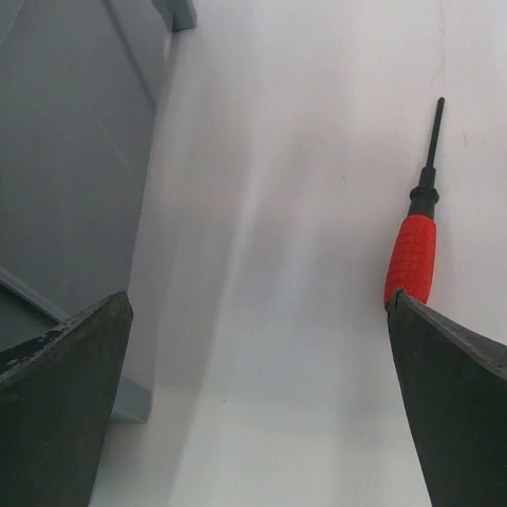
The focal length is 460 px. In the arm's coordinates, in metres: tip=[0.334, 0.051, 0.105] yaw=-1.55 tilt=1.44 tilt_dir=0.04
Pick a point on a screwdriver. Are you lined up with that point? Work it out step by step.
Screwdriver: pixel (409, 274)
Going straight down, the gripper lands at: (287, 382)
Gap right in the image ≈ 0.065 m
Gap up in the image ≈ 0.046 m
Image right, in the arm's axes = (cos(yaw), sin(yaw)) = (cos(-1.55), sin(-1.55)) = (0.021, -1.000)
Image up, in the arm's axes = (-sin(yaw), cos(yaw)) = (1.000, 0.021)
Move = gap right * image right + gap up * image up = 0.065 * (0.021, -1.000) + 0.046 * (1.000, 0.021) = (0.047, -0.064) m
Target = tip + move = (0.334, 0.051) + (0.047, -0.064) = (0.381, -0.013) m
Length of the move = sqrt(0.047^2 + (-0.064)^2) = 0.079 m
Lined up (within 0.02 m)? 0.079 >= 0.02, so no
